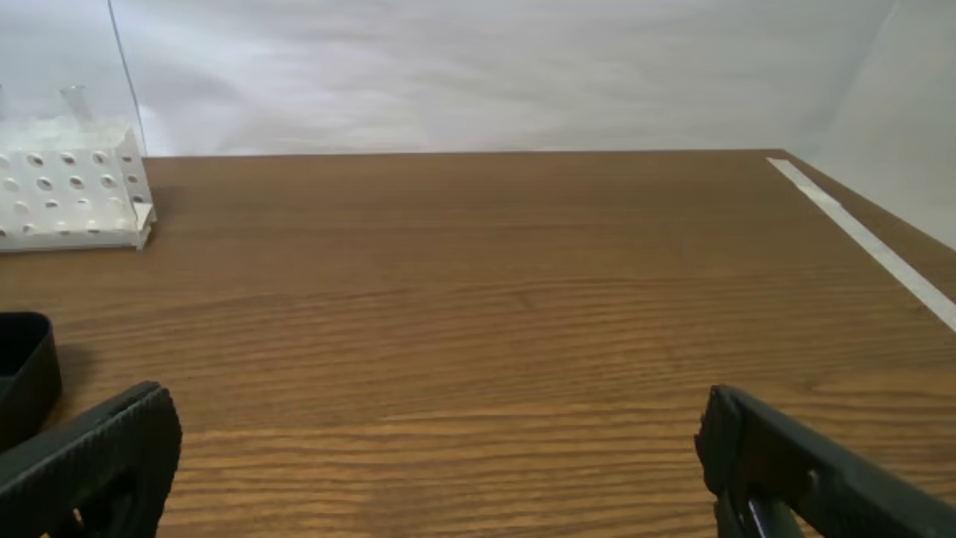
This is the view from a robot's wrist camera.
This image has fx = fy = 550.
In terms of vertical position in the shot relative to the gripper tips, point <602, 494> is further down.
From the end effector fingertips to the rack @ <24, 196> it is 17.3 inches.
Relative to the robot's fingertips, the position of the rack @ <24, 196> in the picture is higher.
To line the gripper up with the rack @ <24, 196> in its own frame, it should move 12.4 inches to the left and 3.2 inches down.
